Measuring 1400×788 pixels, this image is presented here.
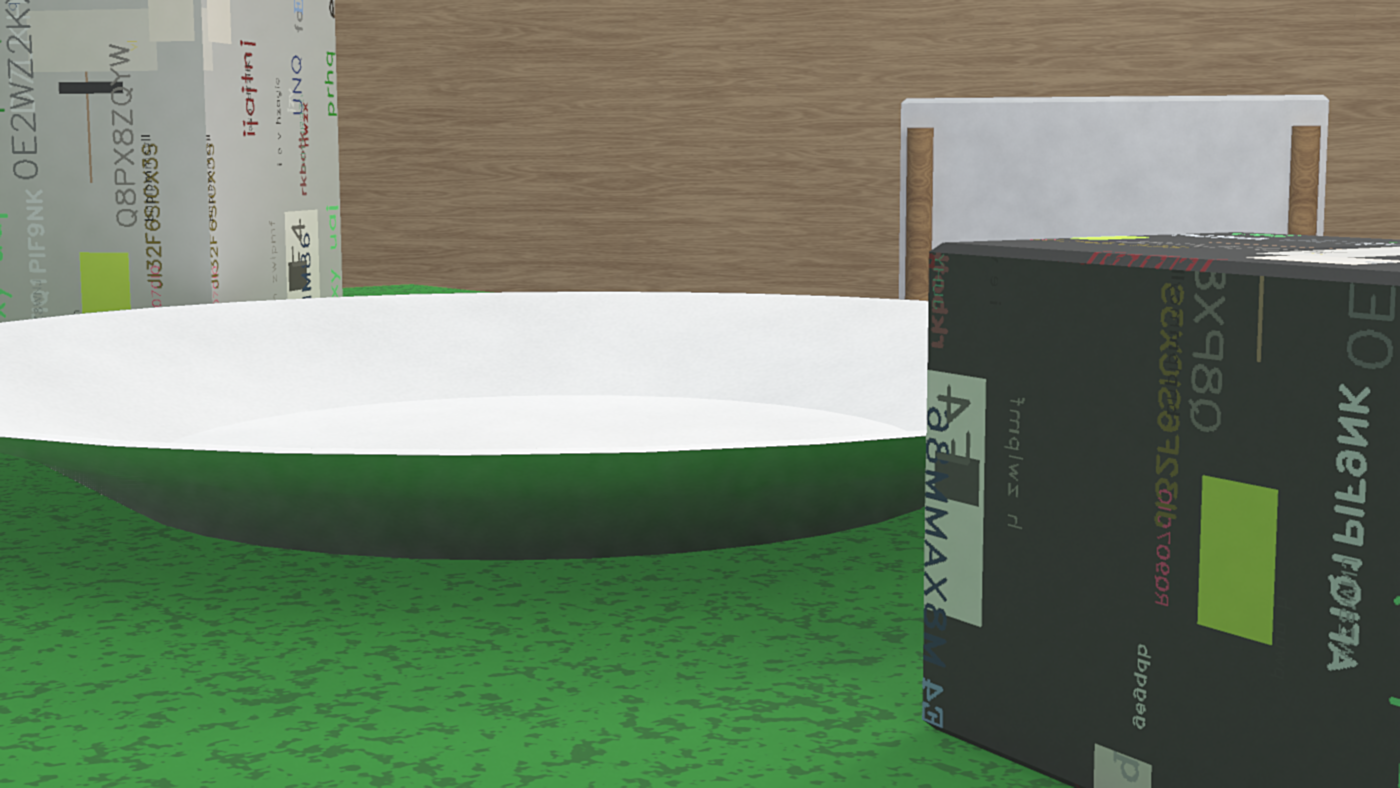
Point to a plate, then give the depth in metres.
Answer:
(484, 402), 0.333 metres

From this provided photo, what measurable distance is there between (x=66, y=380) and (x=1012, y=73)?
138.25 inches

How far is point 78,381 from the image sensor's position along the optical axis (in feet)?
0.987

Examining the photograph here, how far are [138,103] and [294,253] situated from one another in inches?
2.01

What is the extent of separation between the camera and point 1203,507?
12.8 cm

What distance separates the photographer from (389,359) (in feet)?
1.145

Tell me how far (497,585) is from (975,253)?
0.084 meters

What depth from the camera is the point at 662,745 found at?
153mm

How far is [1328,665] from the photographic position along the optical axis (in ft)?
0.394

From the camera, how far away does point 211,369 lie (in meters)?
0.327

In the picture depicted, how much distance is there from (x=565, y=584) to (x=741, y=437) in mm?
86

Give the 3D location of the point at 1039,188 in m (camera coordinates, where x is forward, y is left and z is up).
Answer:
(1.875, -0.347, 0.210)

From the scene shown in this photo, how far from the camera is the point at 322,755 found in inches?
5.95

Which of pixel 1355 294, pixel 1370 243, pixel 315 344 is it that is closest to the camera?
pixel 1355 294

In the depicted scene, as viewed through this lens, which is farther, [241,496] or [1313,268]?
[241,496]

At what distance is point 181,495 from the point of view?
0.218 metres

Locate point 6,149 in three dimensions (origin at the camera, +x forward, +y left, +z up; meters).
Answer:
(0.366, 0.138, 0.049)

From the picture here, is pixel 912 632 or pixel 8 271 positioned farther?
pixel 8 271
